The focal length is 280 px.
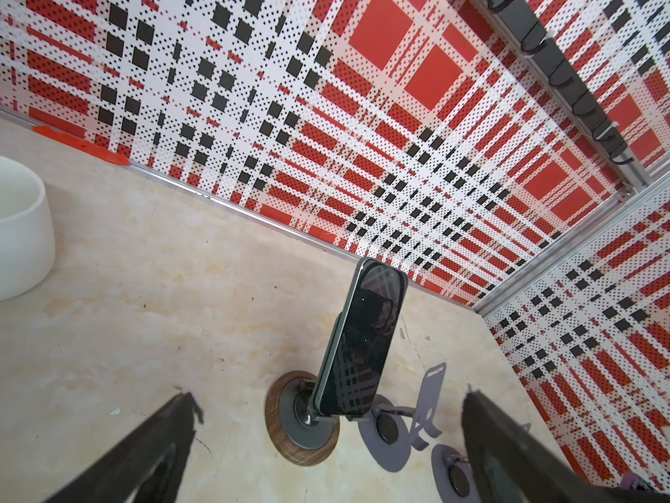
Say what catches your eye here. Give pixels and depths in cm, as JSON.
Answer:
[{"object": "upright phone", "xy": [359, 344], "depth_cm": 27.8}, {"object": "wooden-based stand", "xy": [294, 439], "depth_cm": 29.1}]

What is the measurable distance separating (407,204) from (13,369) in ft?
2.024

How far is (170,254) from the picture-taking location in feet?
1.192

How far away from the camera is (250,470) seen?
26.2 centimetres

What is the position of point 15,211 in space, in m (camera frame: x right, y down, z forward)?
(-0.285, -0.033, 0.241)

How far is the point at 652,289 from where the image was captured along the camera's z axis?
611mm

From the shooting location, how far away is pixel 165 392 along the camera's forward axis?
0.262m

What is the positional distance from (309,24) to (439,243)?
52.7cm

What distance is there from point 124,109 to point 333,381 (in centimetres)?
47.9

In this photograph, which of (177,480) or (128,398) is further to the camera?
(128,398)

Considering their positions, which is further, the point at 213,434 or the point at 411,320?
the point at 411,320

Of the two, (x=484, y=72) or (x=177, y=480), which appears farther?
(x=484, y=72)

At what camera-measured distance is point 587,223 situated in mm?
717

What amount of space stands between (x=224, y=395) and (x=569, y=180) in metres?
0.781

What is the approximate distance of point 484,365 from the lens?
2.113 feet

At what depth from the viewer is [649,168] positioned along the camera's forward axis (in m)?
0.646

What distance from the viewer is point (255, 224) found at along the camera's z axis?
1.659ft

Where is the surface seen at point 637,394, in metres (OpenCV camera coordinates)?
(0.607, 0.268, 0.588)
